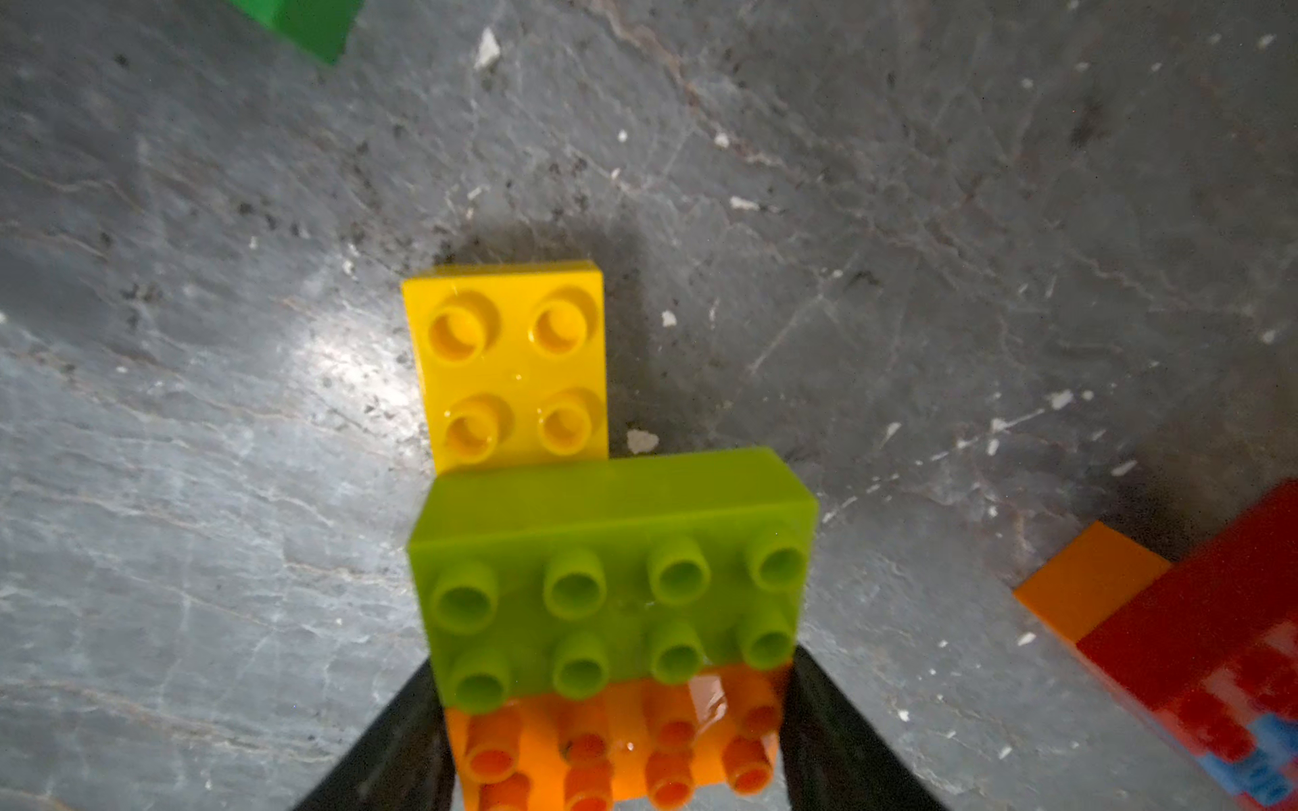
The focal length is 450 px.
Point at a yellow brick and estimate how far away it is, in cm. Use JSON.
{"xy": [507, 325], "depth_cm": 7.1}
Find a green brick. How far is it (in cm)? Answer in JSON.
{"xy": [597, 572], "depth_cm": 6.7}
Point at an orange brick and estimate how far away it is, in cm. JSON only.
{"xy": [1102, 570], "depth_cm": 12.8}
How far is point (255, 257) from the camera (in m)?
0.08
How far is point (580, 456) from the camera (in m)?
0.08
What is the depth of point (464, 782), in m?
0.08
